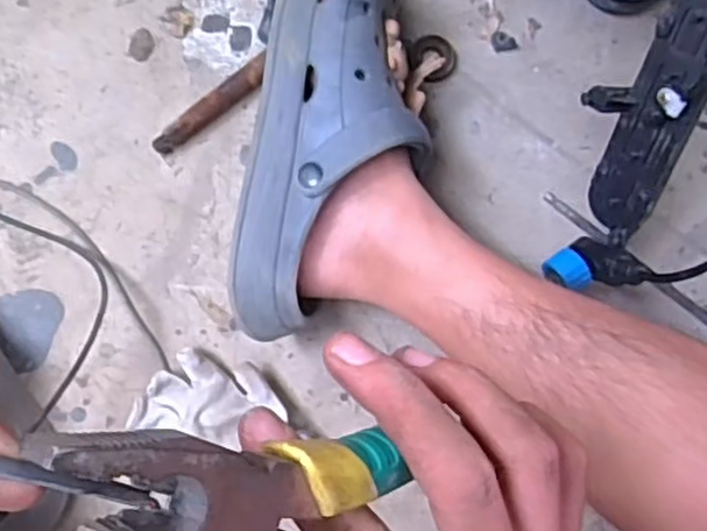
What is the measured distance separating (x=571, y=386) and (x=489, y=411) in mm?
204

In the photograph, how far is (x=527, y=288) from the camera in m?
0.441

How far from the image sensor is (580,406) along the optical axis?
39.8 cm

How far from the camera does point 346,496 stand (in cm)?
18.5

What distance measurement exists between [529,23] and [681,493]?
0.394m

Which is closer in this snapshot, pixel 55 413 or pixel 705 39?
pixel 705 39

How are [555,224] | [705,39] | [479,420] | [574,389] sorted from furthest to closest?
[555,224] > [705,39] > [574,389] > [479,420]

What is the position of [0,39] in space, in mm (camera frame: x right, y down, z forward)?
(-265, -168, 601)

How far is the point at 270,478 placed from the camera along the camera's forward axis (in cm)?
17.1

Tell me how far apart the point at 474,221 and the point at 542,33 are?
6.27 inches

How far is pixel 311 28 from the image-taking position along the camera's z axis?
1.623ft

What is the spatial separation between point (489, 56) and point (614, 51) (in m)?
0.097

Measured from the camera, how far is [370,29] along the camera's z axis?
501 mm

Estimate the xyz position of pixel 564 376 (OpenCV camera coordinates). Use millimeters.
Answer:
(113, 60, 407)

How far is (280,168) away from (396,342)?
0.528 ft

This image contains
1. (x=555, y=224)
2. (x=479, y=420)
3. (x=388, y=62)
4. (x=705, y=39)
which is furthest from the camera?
(x=555, y=224)

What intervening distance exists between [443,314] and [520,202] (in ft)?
0.533

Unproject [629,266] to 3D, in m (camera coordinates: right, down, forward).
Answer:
(0.174, 0.001, 0.487)

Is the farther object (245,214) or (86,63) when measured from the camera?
(86,63)

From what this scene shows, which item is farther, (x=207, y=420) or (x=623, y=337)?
(x=207, y=420)

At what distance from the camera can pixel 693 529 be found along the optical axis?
0.359m

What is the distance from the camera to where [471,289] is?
0.453 m

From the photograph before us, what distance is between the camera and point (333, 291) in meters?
0.513
